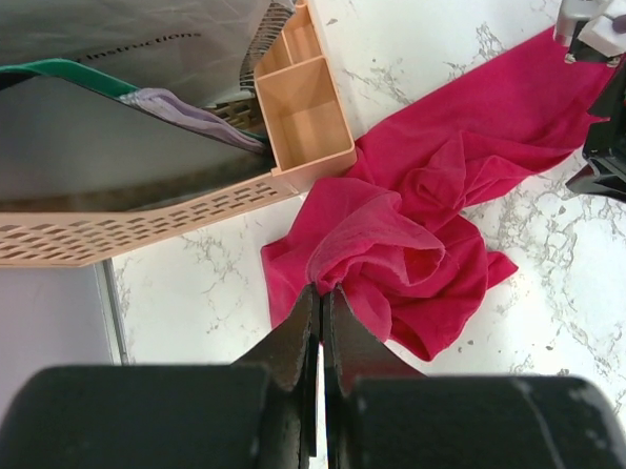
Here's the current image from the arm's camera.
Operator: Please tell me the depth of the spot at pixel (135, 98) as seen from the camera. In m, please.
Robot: 0.148 m
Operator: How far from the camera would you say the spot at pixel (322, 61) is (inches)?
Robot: 13.3 in
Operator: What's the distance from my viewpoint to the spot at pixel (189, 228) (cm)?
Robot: 43.1 cm
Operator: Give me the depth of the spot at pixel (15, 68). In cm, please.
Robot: 11.3 cm
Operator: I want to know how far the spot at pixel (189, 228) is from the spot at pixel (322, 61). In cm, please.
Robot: 21.2 cm
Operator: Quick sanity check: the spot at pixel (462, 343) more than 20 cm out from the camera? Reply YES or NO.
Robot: YES
